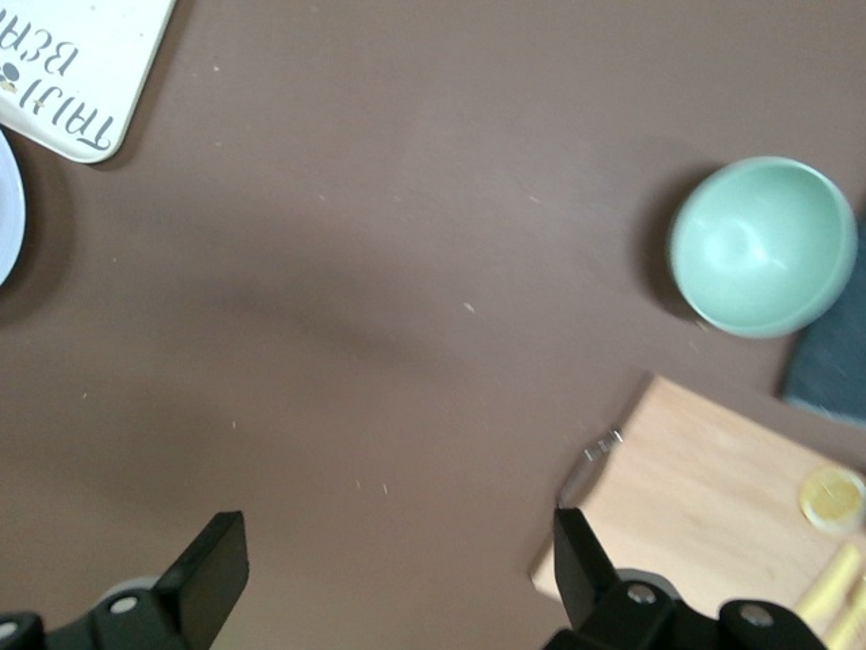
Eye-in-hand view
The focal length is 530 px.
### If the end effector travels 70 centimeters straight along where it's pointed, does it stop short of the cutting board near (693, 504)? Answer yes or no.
no

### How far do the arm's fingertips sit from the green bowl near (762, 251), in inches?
16.2 inches

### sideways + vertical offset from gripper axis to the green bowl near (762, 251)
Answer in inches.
11.3 inches right / 3.6 inches up

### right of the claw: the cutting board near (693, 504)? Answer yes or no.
yes

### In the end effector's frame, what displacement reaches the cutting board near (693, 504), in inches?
10.0 inches right / 5.6 inches down / 11.9 inches forward

